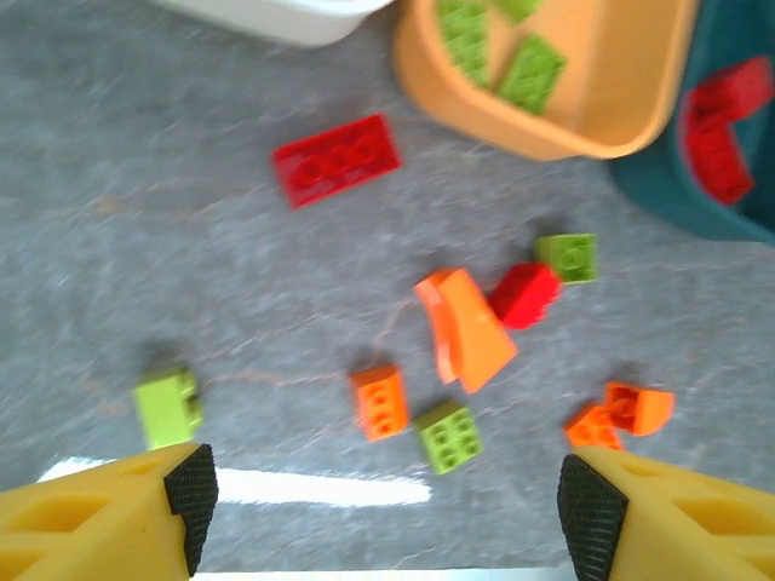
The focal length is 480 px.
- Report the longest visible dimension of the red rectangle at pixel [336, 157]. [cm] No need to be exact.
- 7 centimeters
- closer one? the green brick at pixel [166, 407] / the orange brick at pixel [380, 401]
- the green brick
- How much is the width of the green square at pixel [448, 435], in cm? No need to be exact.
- 4 centimeters
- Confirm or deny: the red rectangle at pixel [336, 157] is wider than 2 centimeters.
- yes
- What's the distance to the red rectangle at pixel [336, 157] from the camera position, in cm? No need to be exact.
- 25 centimeters
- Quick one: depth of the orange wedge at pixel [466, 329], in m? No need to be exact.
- 0.27 meters
